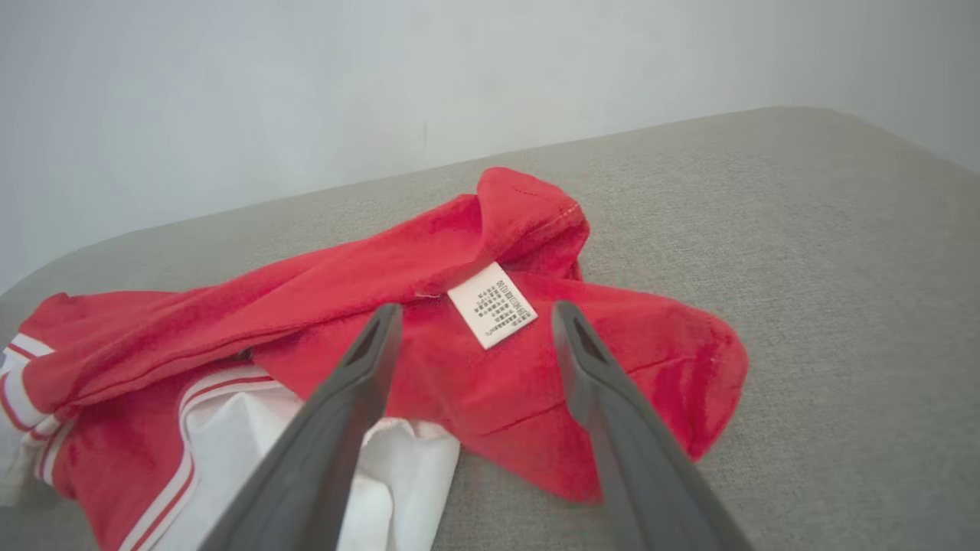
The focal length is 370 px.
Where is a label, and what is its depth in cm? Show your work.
Position in the image: (491, 304)
Edges: (466, 322), (516, 288)
Span in the image = √((516 − 466)² + (322 − 288)²) = 60 px
True span ≈ 2.7 cm
Distance = focal length × true span / span in the image = 370 × 2.7 / 60 = 16.7 cm
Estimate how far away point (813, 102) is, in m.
0.503
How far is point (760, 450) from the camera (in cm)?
14.3
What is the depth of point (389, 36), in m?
0.482
